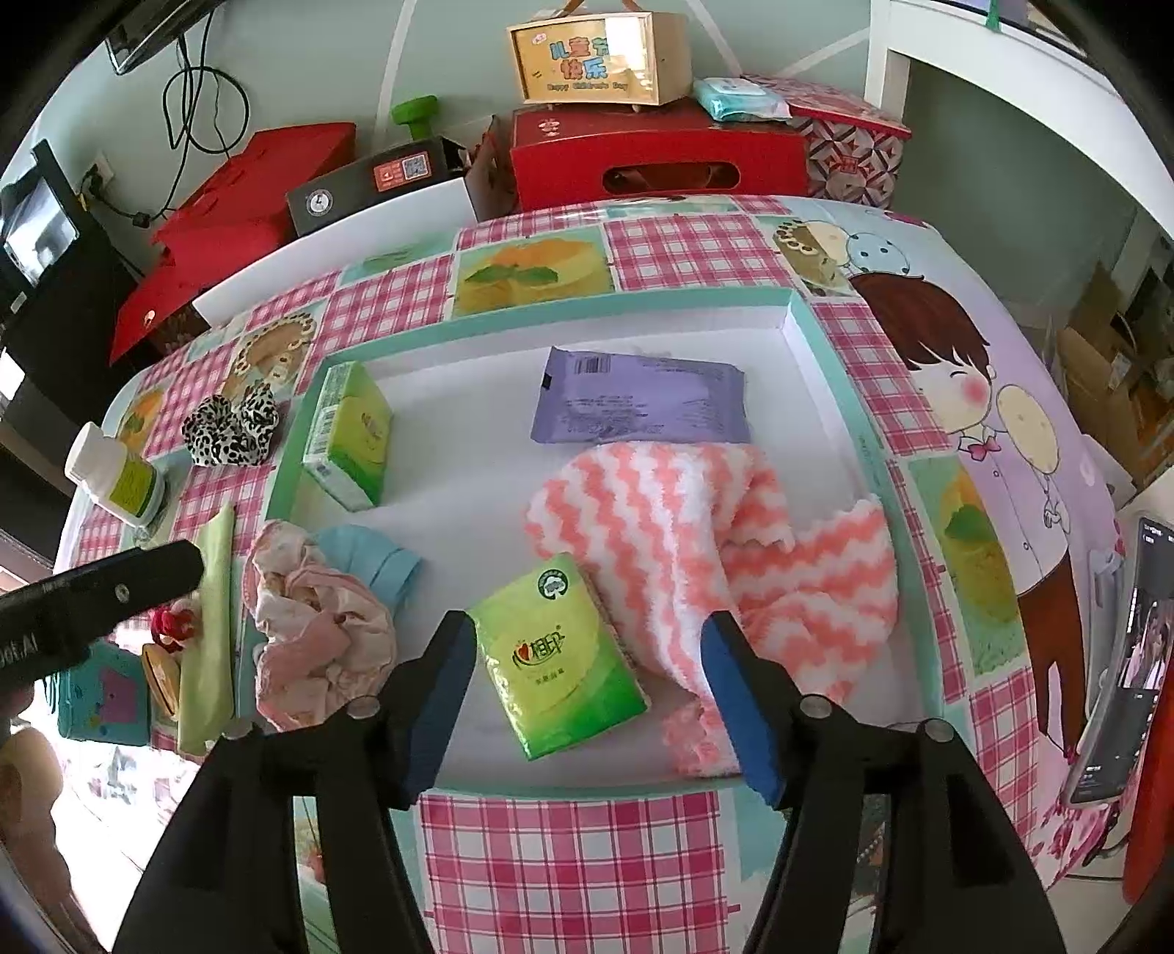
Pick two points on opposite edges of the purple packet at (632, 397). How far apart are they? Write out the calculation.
Physical size: about 10.0 cm
Endpoints: (539, 396), (744, 399)
Size in the image = sqrt((744 - 539)^2 + (399 - 396)^2) = 205 px
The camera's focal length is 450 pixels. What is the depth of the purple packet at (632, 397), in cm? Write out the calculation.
Distance from the camera = focal length * physical size / size in the image = 450 * 10.0 / 205 = 22.0 cm
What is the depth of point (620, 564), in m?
0.166
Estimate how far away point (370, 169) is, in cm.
31.5
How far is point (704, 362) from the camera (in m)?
0.210
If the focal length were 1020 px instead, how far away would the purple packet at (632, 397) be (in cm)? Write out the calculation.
Distance from the camera = focal length * physical size / size in the image = 1020 * 10.0 / 205 = 49.8 cm
